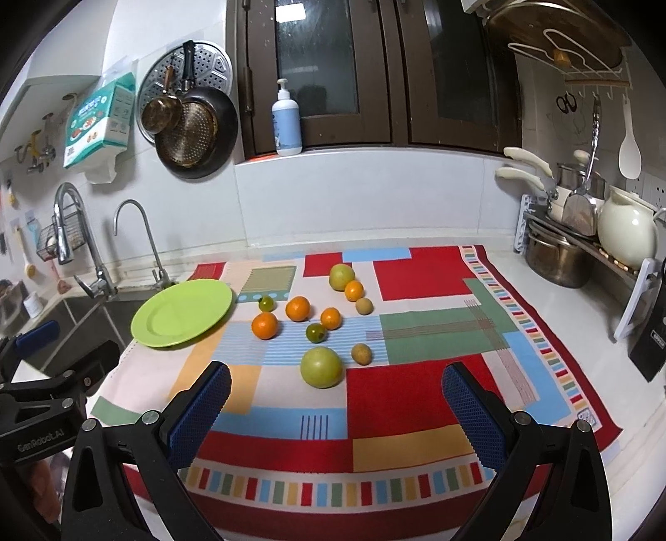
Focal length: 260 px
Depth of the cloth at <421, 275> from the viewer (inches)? The cloth at <421, 275> sits about 20.1 in away.
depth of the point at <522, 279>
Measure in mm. I'd say 475 mm.
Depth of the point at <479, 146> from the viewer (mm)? About 538 mm from the camera.
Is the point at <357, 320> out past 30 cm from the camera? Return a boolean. True
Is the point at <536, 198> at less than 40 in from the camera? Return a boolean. True
